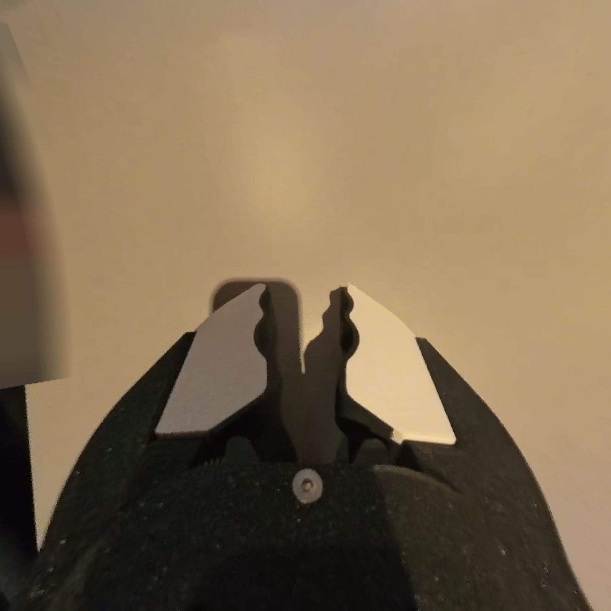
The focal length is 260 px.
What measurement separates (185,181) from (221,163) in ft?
0.081

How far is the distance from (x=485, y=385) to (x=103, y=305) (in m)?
0.214

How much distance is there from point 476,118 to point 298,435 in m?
0.225

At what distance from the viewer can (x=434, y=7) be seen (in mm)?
185

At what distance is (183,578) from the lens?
3.9 centimetres

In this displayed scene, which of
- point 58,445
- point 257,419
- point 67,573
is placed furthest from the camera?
point 58,445

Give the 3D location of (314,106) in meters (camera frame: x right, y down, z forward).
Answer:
(0.006, -0.131, 0.170)

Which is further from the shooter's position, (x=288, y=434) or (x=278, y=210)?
(x=278, y=210)

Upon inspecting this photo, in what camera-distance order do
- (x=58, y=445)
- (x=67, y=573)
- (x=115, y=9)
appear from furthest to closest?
1. (x=115, y=9)
2. (x=58, y=445)
3. (x=67, y=573)

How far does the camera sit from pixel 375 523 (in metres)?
0.044

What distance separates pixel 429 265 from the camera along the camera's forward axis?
152 millimetres

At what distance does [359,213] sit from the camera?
157mm

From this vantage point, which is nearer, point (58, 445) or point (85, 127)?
point (58, 445)

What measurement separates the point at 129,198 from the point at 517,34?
0.286 m

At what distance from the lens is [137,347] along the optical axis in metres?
0.141

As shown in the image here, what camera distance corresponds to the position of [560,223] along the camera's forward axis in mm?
157

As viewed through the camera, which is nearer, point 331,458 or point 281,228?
point 331,458

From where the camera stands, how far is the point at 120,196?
157 mm

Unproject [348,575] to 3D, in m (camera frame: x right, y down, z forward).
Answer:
(0.006, 0.040, 0.039)

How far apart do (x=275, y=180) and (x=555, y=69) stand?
0.680 feet

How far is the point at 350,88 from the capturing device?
0.565 feet

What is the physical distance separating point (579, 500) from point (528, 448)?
3.2cm

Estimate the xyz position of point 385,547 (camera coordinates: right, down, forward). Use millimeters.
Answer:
(13, 39, 42)
